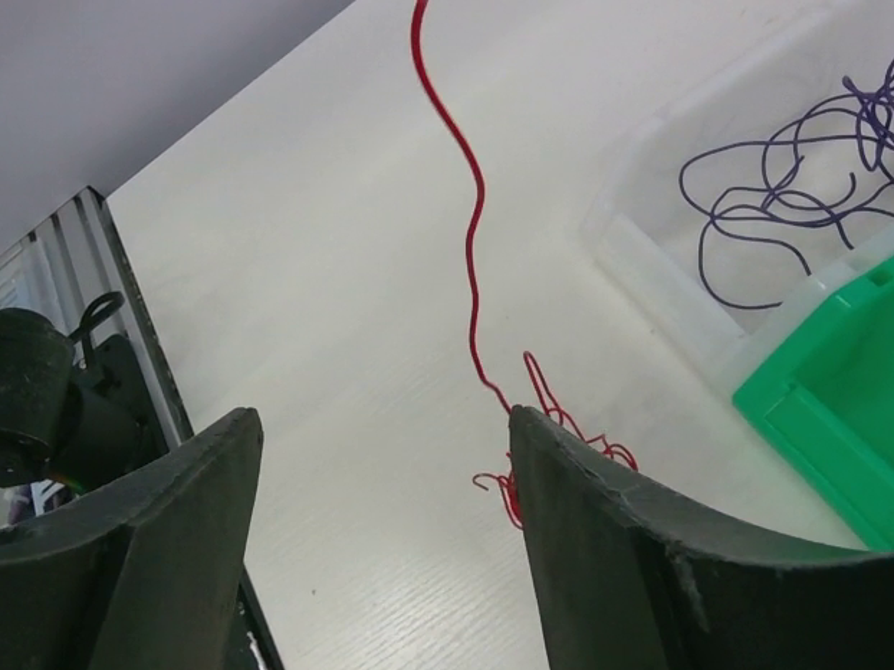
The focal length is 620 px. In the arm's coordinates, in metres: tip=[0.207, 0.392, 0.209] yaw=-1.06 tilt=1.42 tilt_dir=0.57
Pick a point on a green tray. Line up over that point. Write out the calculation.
Green tray: pixel (871, 396)
Where the gripper would land: (533, 562)
Offset right in the image: about 0.162 m
Offset up in the image: about 0.060 m
Image right, in the arm's axes = (cos(yaw), sin(yaw)) = (cos(-1.06), sin(-1.06)) = (0.489, -0.872)
Image up, in the arm's axes = (-sin(yaw), cos(yaw)) = (0.872, 0.489)
Move = offset right * image right + offset up * image up = 0.162 * (0.489, -0.872) + 0.060 * (0.872, 0.489) = (0.132, -0.112) m
Goal = tip + move = (0.207, 0.392) + (0.132, -0.112) = (0.339, 0.280) m
Length of the move = sqrt(0.132^2 + (-0.112)^2) = 0.173 m
Lined up before moving (within 0.02 m)? 0.173 >= 0.02, so no
